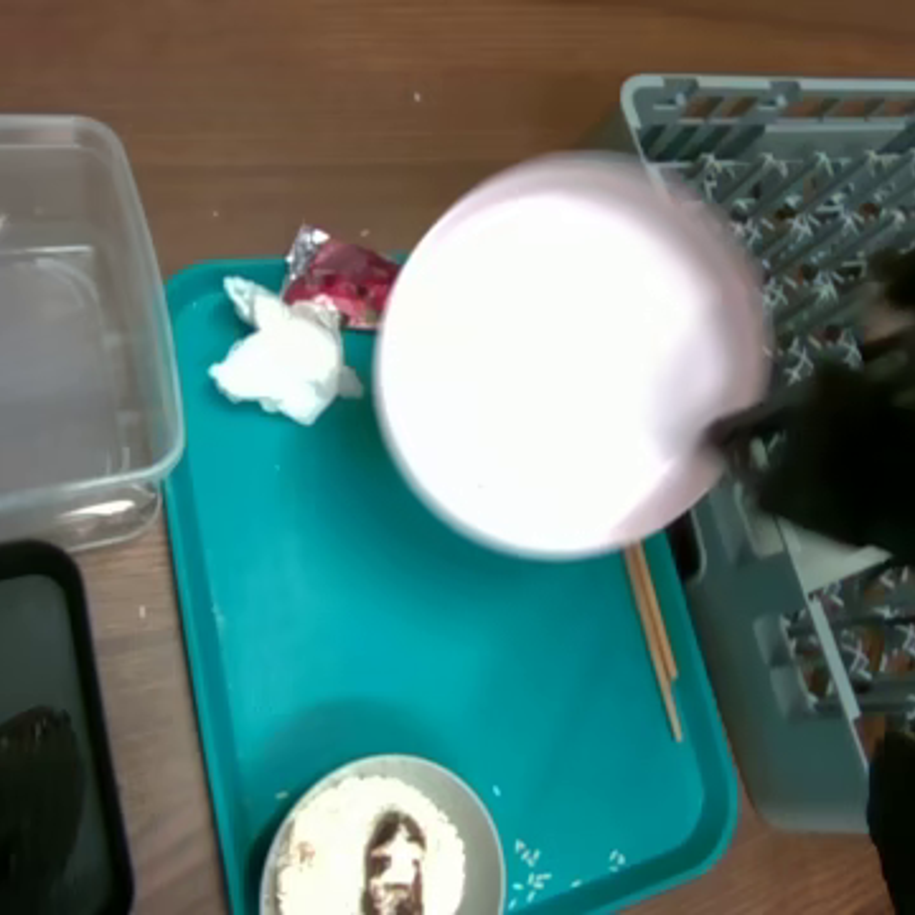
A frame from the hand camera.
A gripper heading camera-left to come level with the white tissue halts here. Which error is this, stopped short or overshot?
stopped short

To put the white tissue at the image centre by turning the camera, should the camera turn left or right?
left

